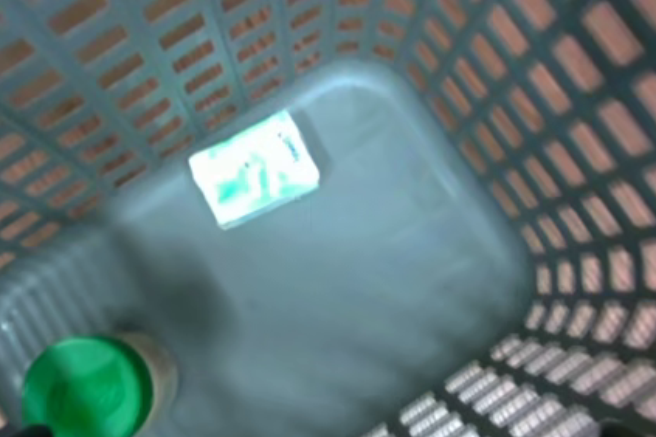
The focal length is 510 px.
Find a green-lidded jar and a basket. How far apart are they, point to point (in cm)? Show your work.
Green-lidded jar: pixel (100, 386), depth: about 26.8 cm
Basket: pixel (554, 129), depth: about 25.6 cm
Difference in the image plane: about 27.2 cm
Depth difference = 26.8 - 25.6 = 1.2 cm
Straight-line distance = sqrt(difference in the image plane^2 + depth difference^2) = sqrt(27.2^2 + 1.2^2) = 27.2 cm
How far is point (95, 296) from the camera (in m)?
0.36
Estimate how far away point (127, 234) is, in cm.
35.9
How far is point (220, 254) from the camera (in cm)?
35.8
